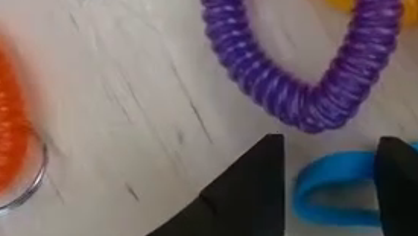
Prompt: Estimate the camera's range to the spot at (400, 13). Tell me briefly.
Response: Measured from the camera, the spot at (400, 13) is 85mm away.

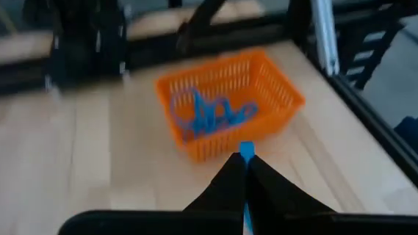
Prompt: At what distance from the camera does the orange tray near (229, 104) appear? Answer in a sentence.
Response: Relative to the camera, the orange tray near (229, 104) sits at a depth of 319mm.

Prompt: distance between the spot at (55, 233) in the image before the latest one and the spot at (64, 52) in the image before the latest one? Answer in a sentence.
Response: distance from the spot at (55, 233) in the image before the latest one to the spot at (64, 52) in the image before the latest one is roughly 39mm

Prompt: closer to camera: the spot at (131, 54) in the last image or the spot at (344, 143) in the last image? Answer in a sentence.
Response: Depth-wise, of the spot at (131, 54) in the last image and the spot at (344, 143) in the last image, the nearer is the spot at (344, 143) in the last image.

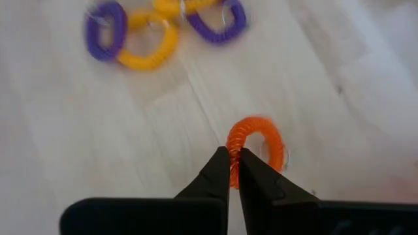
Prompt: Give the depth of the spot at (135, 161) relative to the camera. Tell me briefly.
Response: The camera depth at the spot at (135, 161) is 158mm.

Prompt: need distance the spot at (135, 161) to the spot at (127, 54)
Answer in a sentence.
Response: In the real scene, the spot at (135, 161) and the spot at (127, 54) are separated by 82mm, point to point.

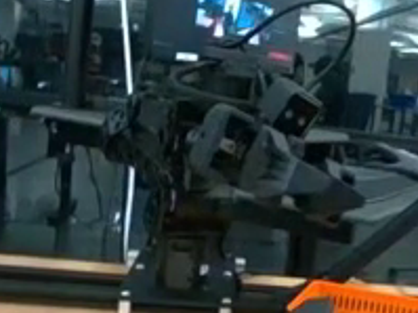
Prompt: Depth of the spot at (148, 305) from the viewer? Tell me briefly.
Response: The depth of the spot at (148, 305) is 773mm.

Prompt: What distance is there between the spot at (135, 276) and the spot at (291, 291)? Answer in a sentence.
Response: A string stretched from the spot at (135, 276) to the spot at (291, 291) would measure 178mm.

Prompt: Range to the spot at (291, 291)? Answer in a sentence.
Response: From where the picture was taken, the spot at (291, 291) is about 789mm away.

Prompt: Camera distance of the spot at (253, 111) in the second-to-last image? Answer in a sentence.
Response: The spot at (253, 111) in the second-to-last image appears at a camera distance of 150mm.

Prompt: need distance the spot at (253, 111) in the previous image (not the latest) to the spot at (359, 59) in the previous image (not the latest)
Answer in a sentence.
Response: As the crow flies, the spot at (253, 111) in the previous image (not the latest) to the spot at (359, 59) in the previous image (not the latest) is 81mm.

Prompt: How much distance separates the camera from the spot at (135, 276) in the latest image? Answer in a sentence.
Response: The camera depth at the spot at (135, 276) in the latest image is 815mm.

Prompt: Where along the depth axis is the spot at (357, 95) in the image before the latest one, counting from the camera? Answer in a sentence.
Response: The camera's distance to the spot at (357, 95) in the image before the latest one comes out to 142mm.

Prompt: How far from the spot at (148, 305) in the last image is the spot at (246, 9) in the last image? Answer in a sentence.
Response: Measured point to point, the spot at (246, 9) in the last image and the spot at (148, 305) in the last image are 530mm apart.

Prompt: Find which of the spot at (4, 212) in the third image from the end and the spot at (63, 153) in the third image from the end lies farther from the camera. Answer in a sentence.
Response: Between the spot at (4, 212) in the third image from the end and the spot at (63, 153) in the third image from the end, the greater distance from the camera belongs to the spot at (63, 153) in the third image from the end.

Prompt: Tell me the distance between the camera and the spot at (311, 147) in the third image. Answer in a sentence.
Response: Measured from the camera, the spot at (311, 147) in the third image is 143mm away.

